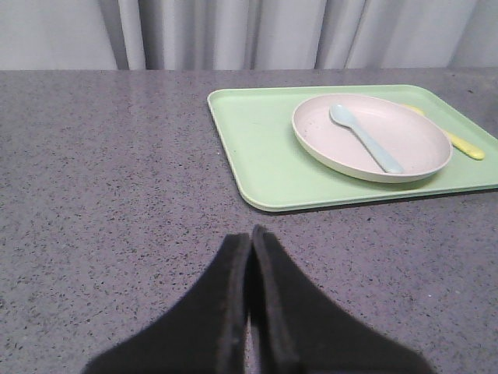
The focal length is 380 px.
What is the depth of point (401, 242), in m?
0.367
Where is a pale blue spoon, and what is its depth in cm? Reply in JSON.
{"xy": [341, 116], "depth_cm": 53.5}
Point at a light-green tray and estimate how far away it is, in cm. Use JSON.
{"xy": [278, 178], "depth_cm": 42.8}
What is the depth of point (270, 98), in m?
0.588
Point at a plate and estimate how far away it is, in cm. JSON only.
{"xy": [408, 135], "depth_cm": 51.6}
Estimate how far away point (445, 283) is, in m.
0.333
